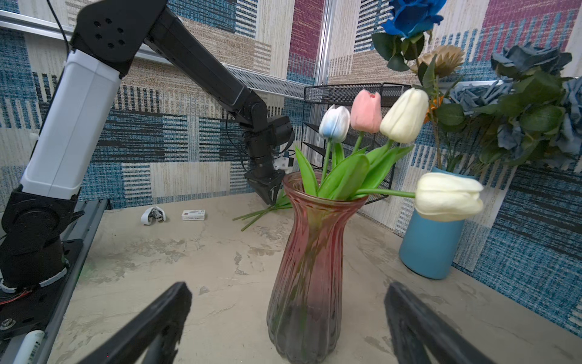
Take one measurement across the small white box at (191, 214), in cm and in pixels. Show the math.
Physical span ≈ 6.0 cm
Edge pixels: (181, 215), (204, 214)
Apparent span = sqrt((204 - 181)^2 + (215 - 214)^2) = 23 px
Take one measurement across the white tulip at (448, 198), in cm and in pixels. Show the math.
Physical span ≈ 3.4 cm
Edge pixels: (446, 221), (452, 175)
Apparent span = sqrt((452 - 446)^2 + (221 - 175)^2) = 46 px
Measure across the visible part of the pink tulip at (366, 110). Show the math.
Physical span ≈ 4.2 cm
Edge pixels: (363, 131), (370, 93)
Apparent span = sqrt((370 - 363)^2 + (131 - 93)^2) = 39 px
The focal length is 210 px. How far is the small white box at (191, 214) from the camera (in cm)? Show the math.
Distance from the camera = focal length * physical span / apparent span = 210 * 6.0 / 23 = 54.8 cm
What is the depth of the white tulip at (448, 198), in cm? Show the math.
Distance from the camera = focal length * physical span / apparent span = 210 * 3.4 / 46 = 15.5 cm
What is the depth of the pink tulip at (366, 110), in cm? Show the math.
Distance from the camera = focal length * physical span / apparent span = 210 * 4.2 / 39 = 22.6 cm
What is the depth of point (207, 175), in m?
0.750
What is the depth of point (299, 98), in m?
0.833
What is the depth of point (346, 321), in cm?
32.5
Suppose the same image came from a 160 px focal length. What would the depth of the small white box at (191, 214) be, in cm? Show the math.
Distance from the camera = focal length * physical span / apparent span = 160 * 6.0 / 23 = 41.7 cm
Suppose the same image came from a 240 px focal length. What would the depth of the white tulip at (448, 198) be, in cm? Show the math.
Distance from the camera = focal length * physical span / apparent span = 240 * 3.4 / 46 = 17.7 cm
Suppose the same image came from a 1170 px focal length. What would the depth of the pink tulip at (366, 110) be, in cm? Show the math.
Distance from the camera = focal length * physical span / apparent span = 1170 * 4.2 / 39 = 126.0 cm
